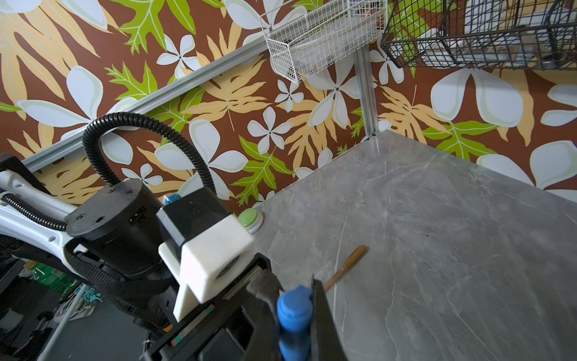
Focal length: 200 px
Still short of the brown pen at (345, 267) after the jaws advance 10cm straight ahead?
yes

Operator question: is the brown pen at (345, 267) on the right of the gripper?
yes

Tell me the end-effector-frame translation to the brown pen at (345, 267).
right: 12.4cm; down: 26.0cm; forward: 24.1cm

